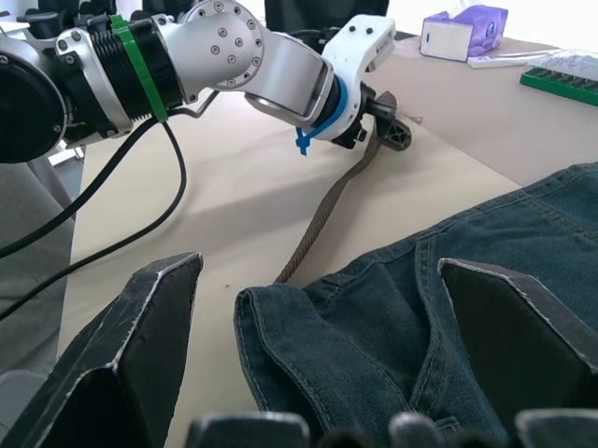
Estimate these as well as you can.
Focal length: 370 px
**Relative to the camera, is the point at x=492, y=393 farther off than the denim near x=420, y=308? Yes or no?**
No.

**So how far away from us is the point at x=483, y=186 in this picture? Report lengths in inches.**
The camera is 13.0 in from the point at x=483, y=186.

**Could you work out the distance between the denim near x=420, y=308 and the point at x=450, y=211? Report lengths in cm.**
About 11.9 cm apart.

